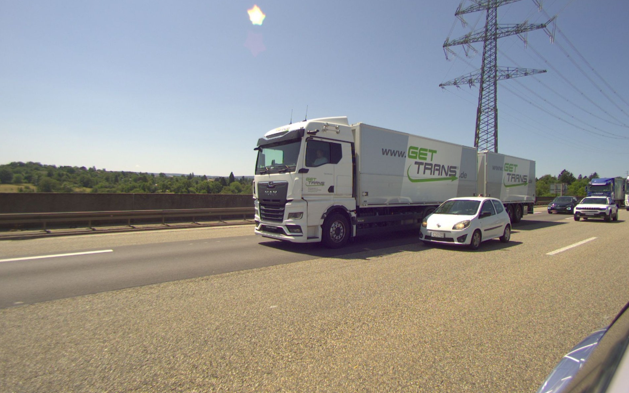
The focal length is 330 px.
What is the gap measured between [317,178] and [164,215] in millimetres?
8262

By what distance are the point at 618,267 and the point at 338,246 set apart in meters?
6.16

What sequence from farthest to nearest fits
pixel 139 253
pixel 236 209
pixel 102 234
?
pixel 236 209 > pixel 102 234 > pixel 139 253

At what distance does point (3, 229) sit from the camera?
37.8 ft

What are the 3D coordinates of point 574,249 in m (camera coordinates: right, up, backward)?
(7.29, -1.41, -9.30)

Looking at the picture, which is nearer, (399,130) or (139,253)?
(139,253)

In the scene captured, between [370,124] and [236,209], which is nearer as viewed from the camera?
[370,124]

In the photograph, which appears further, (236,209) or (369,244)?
(236,209)

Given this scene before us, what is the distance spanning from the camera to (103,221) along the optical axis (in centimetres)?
1354

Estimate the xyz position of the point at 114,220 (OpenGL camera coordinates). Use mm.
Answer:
(-8423, -967, -13793)

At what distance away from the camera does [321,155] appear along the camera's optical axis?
9606 millimetres

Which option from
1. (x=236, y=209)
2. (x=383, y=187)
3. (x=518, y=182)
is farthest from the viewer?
(x=518, y=182)

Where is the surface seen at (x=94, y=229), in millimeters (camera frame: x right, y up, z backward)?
(-8262, -1183, -12314)

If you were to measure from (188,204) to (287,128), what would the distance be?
8.51 m

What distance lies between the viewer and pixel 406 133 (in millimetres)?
11448

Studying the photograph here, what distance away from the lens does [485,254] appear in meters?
8.37

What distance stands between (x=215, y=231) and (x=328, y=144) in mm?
6207

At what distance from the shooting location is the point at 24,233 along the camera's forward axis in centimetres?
1108

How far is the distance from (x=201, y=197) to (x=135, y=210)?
344 centimetres

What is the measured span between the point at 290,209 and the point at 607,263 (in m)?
7.29

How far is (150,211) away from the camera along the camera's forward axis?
13570mm

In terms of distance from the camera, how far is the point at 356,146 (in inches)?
399

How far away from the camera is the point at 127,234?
1190 centimetres
